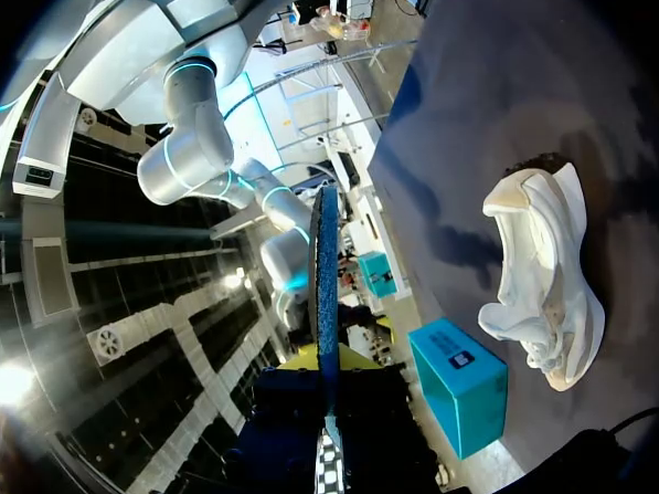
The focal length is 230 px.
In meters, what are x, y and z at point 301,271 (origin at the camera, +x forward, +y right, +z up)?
(0.480, -0.057, -0.050)

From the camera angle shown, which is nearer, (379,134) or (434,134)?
(434,134)

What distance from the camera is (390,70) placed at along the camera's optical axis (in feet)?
5.191

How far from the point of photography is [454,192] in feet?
1.358

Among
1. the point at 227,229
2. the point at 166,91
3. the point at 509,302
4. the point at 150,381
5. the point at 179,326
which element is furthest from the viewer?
the point at 227,229

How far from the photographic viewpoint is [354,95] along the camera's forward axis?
2.526m

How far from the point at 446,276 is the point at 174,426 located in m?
5.169

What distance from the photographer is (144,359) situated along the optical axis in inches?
118.35

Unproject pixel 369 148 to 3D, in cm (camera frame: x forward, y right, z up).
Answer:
(278.1, 50.5, 126.2)

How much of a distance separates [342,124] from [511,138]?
3.730 metres

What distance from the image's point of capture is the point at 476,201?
1.149ft

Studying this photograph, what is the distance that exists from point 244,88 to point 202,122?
5.907ft

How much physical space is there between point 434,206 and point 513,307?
1.255 feet

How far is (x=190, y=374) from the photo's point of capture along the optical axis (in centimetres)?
401.0

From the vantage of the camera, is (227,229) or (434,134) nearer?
(434,134)

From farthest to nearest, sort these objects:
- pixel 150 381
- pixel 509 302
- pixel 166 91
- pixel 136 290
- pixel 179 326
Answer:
1. pixel 179 326
2. pixel 136 290
3. pixel 150 381
4. pixel 166 91
5. pixel 509 302

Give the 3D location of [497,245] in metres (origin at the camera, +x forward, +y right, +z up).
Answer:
(0.327, 0.289, 0.005)

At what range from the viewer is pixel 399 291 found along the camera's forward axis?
5.028 ft

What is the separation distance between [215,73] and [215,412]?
20.127 ft

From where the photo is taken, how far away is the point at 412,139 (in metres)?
0.492

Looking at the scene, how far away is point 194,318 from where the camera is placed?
5.127 m

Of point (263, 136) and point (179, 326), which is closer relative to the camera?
point (263, 136)

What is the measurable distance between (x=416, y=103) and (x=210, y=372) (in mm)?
6313
